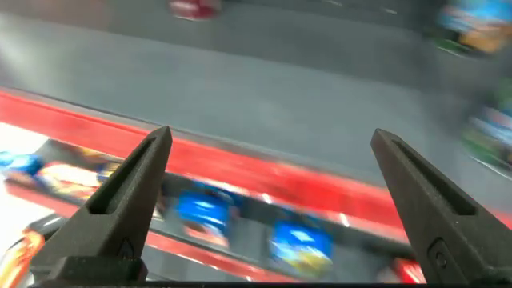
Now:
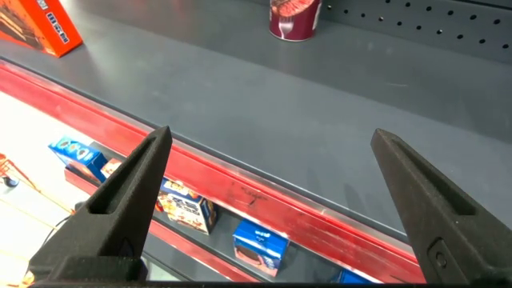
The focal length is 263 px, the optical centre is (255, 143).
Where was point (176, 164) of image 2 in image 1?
[87, 134]
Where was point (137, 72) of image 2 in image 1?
[45, 59]
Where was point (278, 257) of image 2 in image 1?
[219, 221]
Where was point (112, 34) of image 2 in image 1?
[19, 29]
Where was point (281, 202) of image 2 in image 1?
[181, 150]
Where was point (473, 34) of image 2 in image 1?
out of view
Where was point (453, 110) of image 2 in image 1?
[332, 60]
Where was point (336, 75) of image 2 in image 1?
[236, 44]
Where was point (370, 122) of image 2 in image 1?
[262, 78]
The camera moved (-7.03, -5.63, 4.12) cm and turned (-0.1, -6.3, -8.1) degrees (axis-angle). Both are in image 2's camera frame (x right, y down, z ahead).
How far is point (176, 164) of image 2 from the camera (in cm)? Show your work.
In image 1: (87, 134)
Lens distortion: small
Corrected for the turn = (87, 134) rotated by (0.1, 6.3, 8.1) degrees = (128, 114)
Disparity in y = 114 − 164 = -50 px
Pixels from centre = 114 − 143 = -29 px
Depth = (focal length × move down − pixels from centre × move ahead) ÷ disparity = (263 × (-5.63) − (-29) × 4.12) ÷ (-50) = (-1480.69 − (-119.48)) ÷ (-50) = -1361.21 ÷ (-50) = 27.2 cm
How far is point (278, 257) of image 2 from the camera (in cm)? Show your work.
In image 1: (219, 221)
Lens distortion: small
Corrected for the turn = (219, 221) rotated by (0.1, 6.3, 8.1) degrees = (238, 216)
Disparity in y = 216 − 257 = -41 px
Pixels from centre = 216 − 143 = 73 px
Depth = (focal length × move down − pixels from centre × move ahead) ÷ disparity = (263 × (-5.63) − 73 × 4.12) ÷ (-41) = (-1480.69 − 300.76) ÷ (-41) = -1781.45 ÷ (-41) = 43.5 cm
